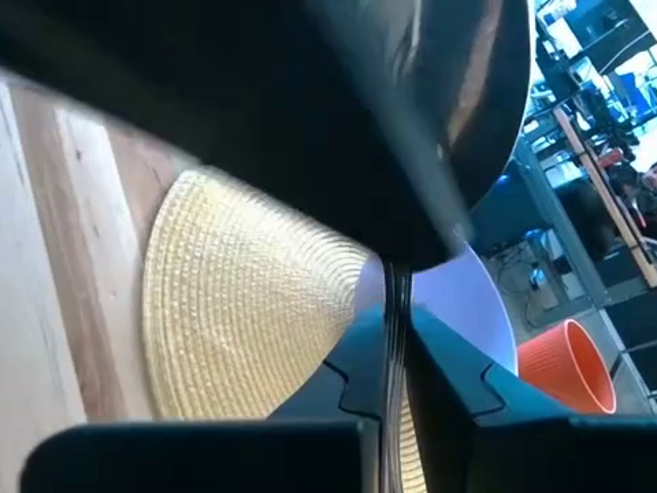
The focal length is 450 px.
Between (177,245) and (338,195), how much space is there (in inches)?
8.80

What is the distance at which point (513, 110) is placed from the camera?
0.09 meters

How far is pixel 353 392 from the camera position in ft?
0.21

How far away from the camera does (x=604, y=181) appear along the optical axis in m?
2.55

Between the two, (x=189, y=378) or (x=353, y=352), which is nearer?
(x=353, y=352)

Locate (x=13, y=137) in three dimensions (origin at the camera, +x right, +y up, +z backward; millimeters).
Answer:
(-151, 52, -222)

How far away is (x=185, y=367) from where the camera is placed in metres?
0.23

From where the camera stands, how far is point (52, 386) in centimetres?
18.7

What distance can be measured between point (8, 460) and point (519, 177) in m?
2.92

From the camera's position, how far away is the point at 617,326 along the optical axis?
3.86 meters

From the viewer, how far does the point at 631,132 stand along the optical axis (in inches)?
124.71

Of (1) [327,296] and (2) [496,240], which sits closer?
(1) [327,296]

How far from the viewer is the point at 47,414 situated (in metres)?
0.18

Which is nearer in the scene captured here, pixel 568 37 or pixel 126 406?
pixel 126 406

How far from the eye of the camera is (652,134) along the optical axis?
10.298ft

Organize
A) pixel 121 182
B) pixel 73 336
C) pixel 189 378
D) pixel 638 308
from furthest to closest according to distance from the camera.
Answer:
pixel 638 308 → pixel 121 182 → pixel 189 378 → pixel 73 336

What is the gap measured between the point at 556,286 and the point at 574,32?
5.911ft

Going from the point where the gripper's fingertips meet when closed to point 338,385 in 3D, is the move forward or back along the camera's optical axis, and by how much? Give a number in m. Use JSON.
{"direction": "back", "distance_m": 0.042}

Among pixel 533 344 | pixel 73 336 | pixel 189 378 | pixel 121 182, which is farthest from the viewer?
pixel 533 344

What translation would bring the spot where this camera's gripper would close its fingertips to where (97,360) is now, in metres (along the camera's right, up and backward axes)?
(-0.120, -0.032, -0.095)

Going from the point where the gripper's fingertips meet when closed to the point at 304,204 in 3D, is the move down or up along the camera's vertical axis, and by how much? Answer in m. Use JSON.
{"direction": "up", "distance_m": 0.024}

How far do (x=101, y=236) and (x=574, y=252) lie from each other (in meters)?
2.94

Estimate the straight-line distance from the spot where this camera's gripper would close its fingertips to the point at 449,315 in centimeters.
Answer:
27.8

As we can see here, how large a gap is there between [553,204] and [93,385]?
289.5cm

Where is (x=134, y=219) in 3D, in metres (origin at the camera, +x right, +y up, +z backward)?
(-0.104, 0.014, -0.247)

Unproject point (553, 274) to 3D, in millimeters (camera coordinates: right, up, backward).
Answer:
(1570, -195, -2985)

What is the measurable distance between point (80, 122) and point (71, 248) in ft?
0.26
